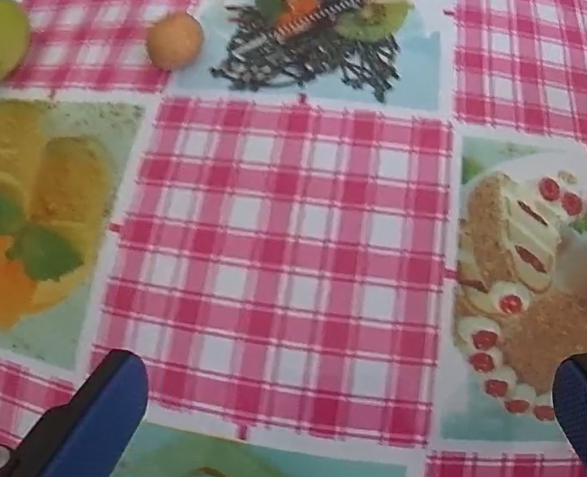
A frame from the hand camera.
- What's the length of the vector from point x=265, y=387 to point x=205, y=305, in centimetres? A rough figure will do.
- about 4 cm
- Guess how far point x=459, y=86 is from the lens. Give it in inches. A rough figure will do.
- about 7 in
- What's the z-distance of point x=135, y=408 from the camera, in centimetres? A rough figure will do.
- about 10 cm
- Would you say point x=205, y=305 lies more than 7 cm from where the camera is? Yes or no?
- yes
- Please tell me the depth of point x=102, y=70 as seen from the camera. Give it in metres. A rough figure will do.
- about 0.21 m
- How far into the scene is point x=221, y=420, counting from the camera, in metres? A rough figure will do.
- about 0.15 m
